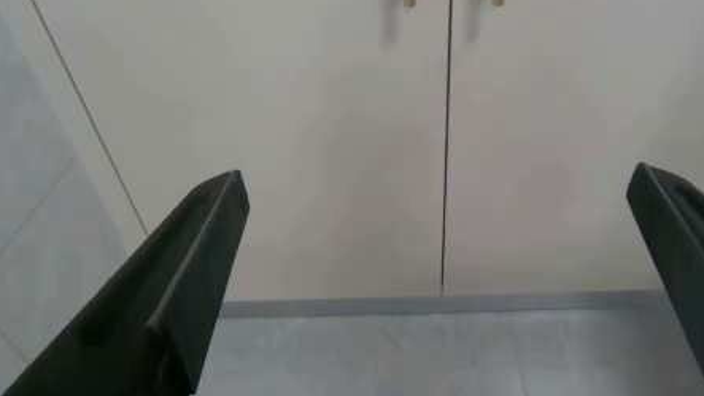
between the point at (324, 272) and the cabinet doors at (458, 105) which is further from camera Answer: The point at (324, 272)
Between the point at (212, 46) and the point at (270, 236), which is further from where the shot was taken? Answer: The point at (270, 236)
Find the depth of the point at (61, 217). Answer: 61.2 centimeters
200 centimeters — is the point at (356, 357) closer than that to the camera? (Y/N) Answer: Y
Which would the camera see as farther away: the point at (215, 51) or the point at (668, 322)? Answer: The point at (668, 322)
